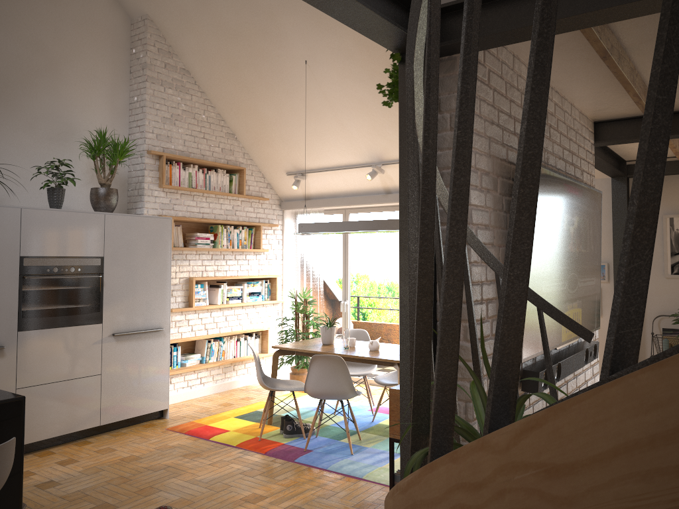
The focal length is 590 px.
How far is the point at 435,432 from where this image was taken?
3.64 feet

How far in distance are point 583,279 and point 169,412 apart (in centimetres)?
450

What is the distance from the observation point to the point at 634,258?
0.72m

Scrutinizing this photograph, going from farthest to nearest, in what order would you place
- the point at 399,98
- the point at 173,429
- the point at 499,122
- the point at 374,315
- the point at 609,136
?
1. the point at 374,315
2. the point at 173,429
3. the point at 609,136
4. the point at 499,122
5. the point at 399,98

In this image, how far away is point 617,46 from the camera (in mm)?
2413

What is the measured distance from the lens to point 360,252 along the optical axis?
7.62 m

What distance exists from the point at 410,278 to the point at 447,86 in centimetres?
104

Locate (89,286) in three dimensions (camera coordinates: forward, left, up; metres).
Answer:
(5.17, 2.20, -0.50)

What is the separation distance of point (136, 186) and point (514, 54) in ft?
15.6

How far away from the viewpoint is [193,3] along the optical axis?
600 cm

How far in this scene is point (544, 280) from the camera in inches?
103

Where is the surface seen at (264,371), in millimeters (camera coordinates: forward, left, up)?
(7688, 976, -1858)

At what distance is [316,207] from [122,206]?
2.46 meters

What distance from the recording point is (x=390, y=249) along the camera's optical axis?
290 inches

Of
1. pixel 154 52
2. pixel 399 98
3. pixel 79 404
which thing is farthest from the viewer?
pixel 154 52

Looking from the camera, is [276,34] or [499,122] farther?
[276,34]

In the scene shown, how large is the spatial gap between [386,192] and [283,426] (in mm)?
3081

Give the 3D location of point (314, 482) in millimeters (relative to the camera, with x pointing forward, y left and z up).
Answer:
(4150, 176, -1790)

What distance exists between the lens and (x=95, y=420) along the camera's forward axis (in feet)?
17.0

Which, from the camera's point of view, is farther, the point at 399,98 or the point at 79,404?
the point at 79,404

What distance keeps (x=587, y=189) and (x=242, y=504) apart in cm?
288

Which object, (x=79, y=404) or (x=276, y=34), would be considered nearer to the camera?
(x=79, y=404)

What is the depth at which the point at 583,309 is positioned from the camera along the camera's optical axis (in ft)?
10.6
